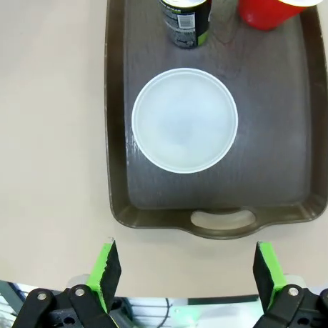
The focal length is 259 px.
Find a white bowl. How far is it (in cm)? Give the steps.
Location: (185, 120)
Endpoints: (185, 68), (185, 173)
Size in pixels = 173 − 68 = 105 px
Physical size ≈ 11.8 cm
Distance = focal length × physical size ÷ size in pixels = 259 × 11.8 ÷ 105 = 29.1 cm
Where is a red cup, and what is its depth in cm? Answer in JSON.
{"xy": [267, 12], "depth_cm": 24.2}
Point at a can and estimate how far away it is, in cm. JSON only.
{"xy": [185, 22], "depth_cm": 22.3}
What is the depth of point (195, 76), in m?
0.278
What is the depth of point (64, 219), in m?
0.351
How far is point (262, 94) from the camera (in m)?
0.317
